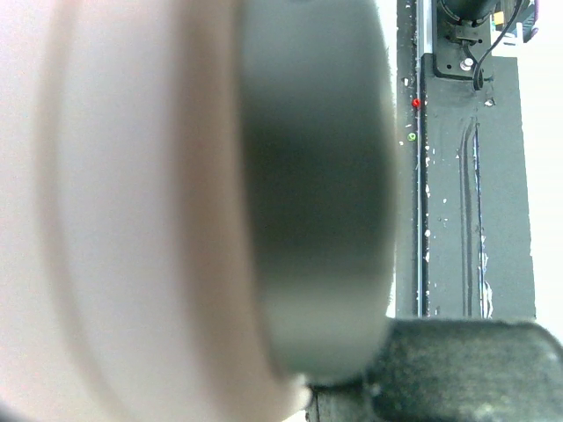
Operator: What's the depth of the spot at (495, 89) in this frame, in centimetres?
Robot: Approximately 41.1cm
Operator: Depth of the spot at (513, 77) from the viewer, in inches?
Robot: Approximately 16.3in
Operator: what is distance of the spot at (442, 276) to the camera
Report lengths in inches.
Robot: Approximately 14.5in
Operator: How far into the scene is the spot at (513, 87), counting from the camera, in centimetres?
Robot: Approximately 41.2cm
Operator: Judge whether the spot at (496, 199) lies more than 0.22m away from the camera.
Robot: Yes
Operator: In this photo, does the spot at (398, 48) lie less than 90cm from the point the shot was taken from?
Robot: Yes
